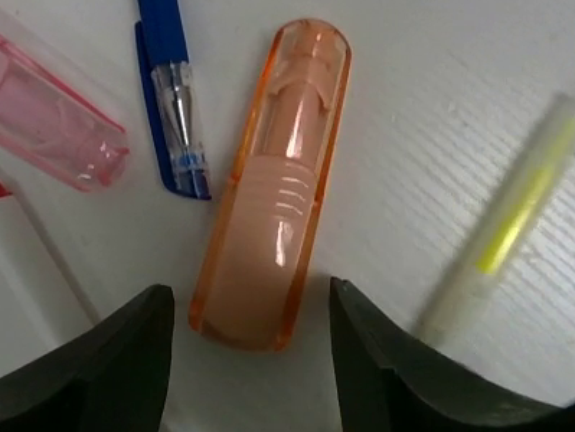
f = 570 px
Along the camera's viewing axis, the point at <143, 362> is 11 cm out.
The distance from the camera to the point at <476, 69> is 15 cm.
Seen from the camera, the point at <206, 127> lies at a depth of 15 cm.
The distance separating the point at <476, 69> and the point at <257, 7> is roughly 6 cm.
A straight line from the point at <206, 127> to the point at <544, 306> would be 10 cm long.
